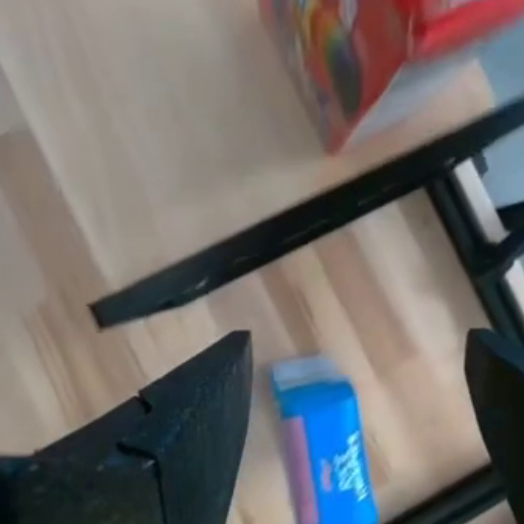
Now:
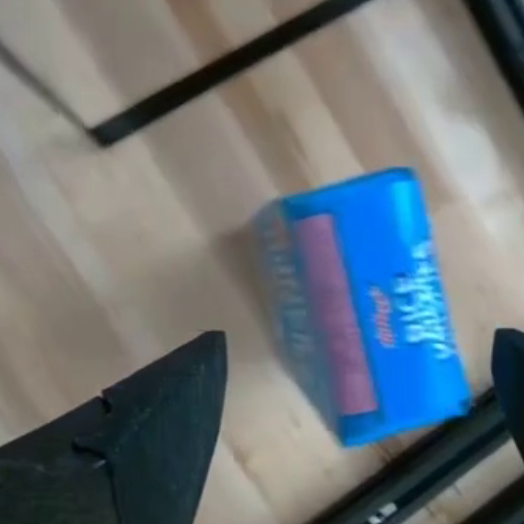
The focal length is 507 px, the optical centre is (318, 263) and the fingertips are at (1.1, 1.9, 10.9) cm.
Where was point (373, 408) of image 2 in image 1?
out of view
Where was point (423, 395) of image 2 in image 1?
[346, 521]
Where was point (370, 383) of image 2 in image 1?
[317, 511]
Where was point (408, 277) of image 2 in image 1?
[343, 454]
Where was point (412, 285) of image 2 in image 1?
[345, 458]
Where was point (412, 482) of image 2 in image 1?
out of view
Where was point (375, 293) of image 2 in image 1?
[323, 461]
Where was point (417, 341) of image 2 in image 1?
[344, 490]
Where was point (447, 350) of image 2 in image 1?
[362, 496]
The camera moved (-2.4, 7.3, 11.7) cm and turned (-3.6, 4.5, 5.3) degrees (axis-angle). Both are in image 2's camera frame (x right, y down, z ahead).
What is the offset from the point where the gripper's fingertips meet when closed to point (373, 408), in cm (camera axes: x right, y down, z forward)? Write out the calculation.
In image 1: out of view, so can't triangulate
Estimated depth ≈ 13.5 cm
Right of the camera = (x - centre x) · depth / focal length = (373 - 318) · 13.5 / 507 = 1.5 cm
Down from the camera = (y - centre y) · depth / focal length = (408 - 263) · 13.5 / 507 = 3.9 cm
Offset = (right, down, depth) - fingertips = (1.5, 3.9, 13.5) - (1.1, 1.9, 10.9) = (0.4, 2.0, 2.6) cm
Between the fingers? no
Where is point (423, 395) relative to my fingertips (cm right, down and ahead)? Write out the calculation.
In image 1: (346, 521)
Lens distortion: small
With the camera's turn undone = (346, 521) rotated by (3.6, -4.5, -5.3) degrees = (327, 480)
Disparity in x = 327 - 423 = -96 px
Pixels from centre = 327 - 318 = 9 px
Depth = (focal length · move right - pixels from centre · move ahead) / disparity = (507 · (-2.4) - 9 · 11.7) / (-96) = (-1216.8 - 105.3) / (-96) = -1322.1 / (-96) = 13.8 cm
Right of the camera = (x - centre x) · depth / focal length = (423 - 318) · 13.8 / 507 = 2.9 cm
Down from the camera = (y - centre y) · depth / focal length = (395 - 263) · 13.8 / 507 = 3.6 cm
Offset = (right, down, depth) - fingertips = (2.9, 3.6, 13.8) - (1.1, 1.9, 10.9) = (1.8, 1.7, 2.9) cm
Between the fingers? no
